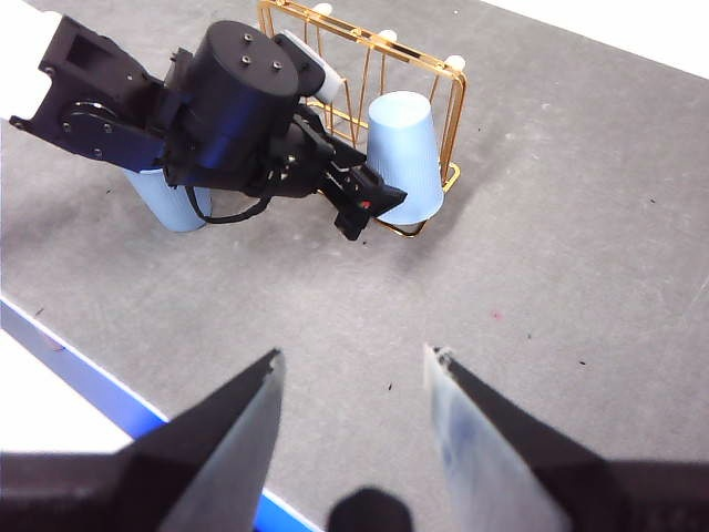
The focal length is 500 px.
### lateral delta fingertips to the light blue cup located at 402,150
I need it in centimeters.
3.5 right

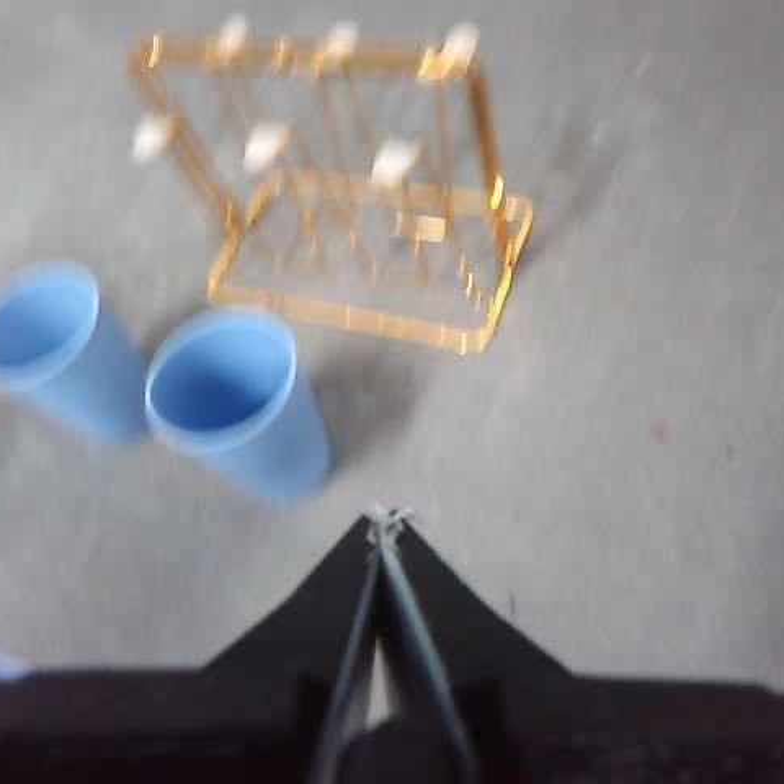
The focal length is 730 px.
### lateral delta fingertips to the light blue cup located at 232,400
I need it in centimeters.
9.6 left

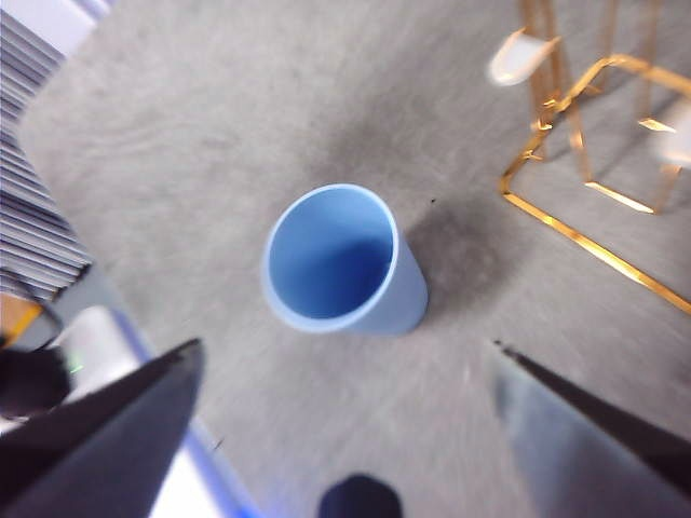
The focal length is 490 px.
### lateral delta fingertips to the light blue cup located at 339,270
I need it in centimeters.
1.1 left

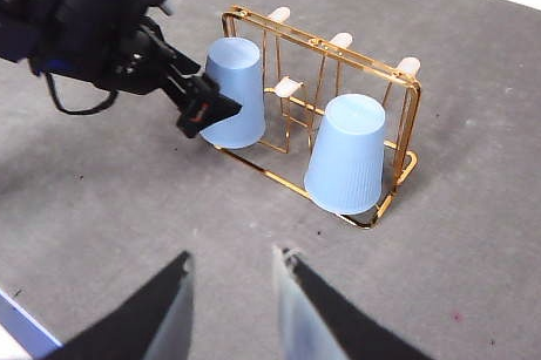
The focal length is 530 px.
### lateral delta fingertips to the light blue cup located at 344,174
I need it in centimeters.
9.7 right

